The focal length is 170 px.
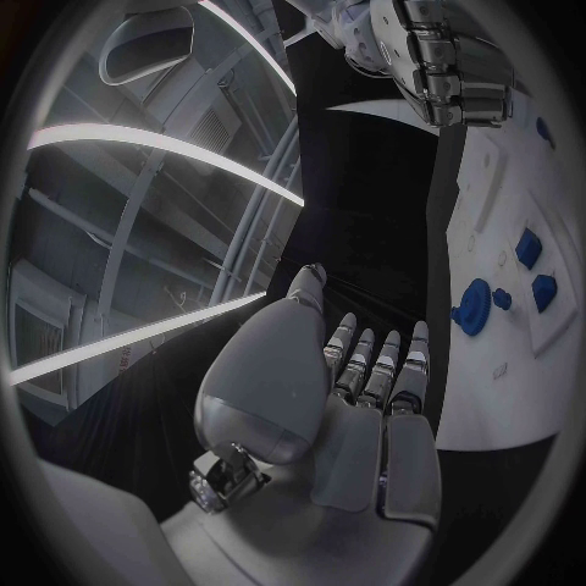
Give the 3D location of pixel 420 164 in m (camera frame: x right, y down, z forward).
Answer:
(0.822, -0.678, 0.754)

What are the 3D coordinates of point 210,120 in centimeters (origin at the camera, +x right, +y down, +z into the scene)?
(-120.3, -200.6, 169.4)

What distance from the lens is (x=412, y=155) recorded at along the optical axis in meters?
0.76

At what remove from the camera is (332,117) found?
36.88 inches

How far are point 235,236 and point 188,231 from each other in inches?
36.59

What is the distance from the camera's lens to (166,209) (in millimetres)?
1766

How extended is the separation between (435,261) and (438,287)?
0.250ft

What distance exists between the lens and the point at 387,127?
748mm

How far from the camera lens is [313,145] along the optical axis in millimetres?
1207

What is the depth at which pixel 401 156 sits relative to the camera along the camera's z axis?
0.81m

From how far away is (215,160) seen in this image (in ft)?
4.21

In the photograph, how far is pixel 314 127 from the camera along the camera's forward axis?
1.08 metres

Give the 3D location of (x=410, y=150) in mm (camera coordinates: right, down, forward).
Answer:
(750, -739, 746)

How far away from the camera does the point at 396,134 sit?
74.5cm
